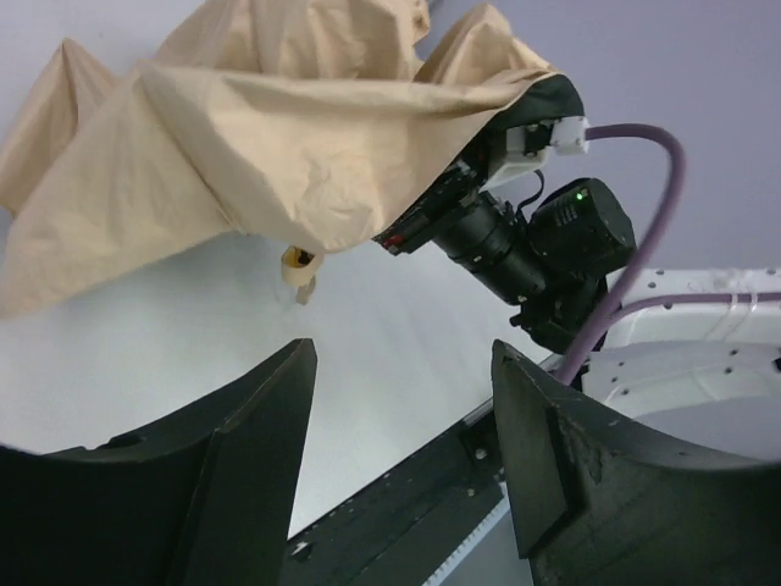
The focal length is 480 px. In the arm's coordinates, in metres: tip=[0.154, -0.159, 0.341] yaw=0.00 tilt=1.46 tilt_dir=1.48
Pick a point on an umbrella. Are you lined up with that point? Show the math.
Umbrella: at (270, 136)
Spot straight below the gripper: (139, 490)
Error right in the image ≈ -0.034 m (as if seen from straight overhead; perspective puts the point's pixel right of the landing spot)
Error up in the image ≈ 0.142 m
Image right, in the arm's axes = (cos(yaw), sin(yaw)) = (cos(0.00), sin(0.00)) = (1.000, 0.000)
Image up, in the arm's axes = (-sin(yaw), cos(yaw)) = (0.000, 1.000)
Move = error right × image right + error up × image up = -0.034 × (1.000, 0.000) + 0.142 × (0.000, 1.000) = (-0.034, 0.142) m
New position = tip + move = (0.154, -0.159) + (-0.034, 0.142) = (0.120, -0.017) m
Distance to move = √((-0.034)² + 0.142²) = 0.146 m
Lined up (within 0.02 m)? 0.146 ≥ 0.02, so no
